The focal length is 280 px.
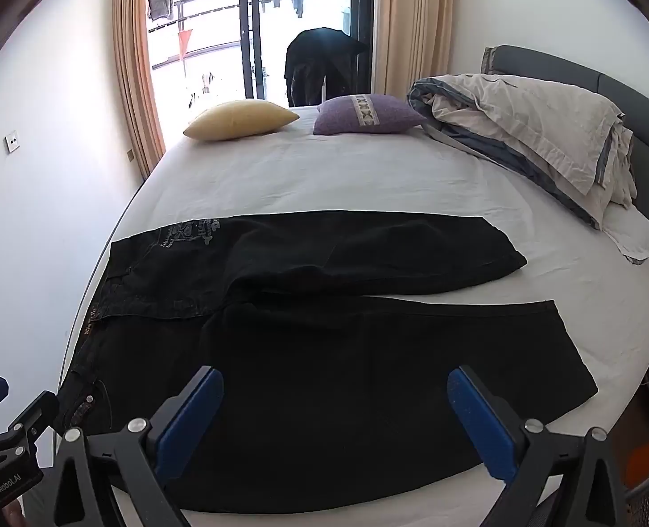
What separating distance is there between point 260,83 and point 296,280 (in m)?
2.407

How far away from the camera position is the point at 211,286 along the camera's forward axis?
0.325 meters

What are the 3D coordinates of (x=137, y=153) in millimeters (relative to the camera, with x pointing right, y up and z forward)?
(-1587, 973, 1801)

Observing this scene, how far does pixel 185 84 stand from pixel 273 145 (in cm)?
297.3

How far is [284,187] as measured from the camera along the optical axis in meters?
0.517

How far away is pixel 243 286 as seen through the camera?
1.016 feet

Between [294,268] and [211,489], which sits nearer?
[211,489]

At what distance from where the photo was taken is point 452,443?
194 mm

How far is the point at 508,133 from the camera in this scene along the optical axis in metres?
0.661

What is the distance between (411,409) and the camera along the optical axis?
223 mm

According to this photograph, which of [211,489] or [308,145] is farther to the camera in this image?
[308,145]

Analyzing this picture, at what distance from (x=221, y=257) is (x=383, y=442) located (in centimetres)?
30.1

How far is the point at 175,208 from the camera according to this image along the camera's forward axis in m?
0.471

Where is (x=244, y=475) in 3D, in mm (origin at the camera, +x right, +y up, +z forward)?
(-74, -184, 180)

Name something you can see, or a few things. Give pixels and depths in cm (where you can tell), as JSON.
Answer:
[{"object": "purple pillow", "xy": [368, 114], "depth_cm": 80.6}, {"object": "crumpled duvet", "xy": [526, 129], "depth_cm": 60.6}, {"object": "yellow pillow", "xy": [241, 118], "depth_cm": 77.0}, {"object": "grey headboard", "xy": [636, 97]}, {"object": "hem", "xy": [575, 349]}]

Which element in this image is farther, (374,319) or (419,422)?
(374,319)

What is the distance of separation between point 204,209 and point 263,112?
0.521 meters

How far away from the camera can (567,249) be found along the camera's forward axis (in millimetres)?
410
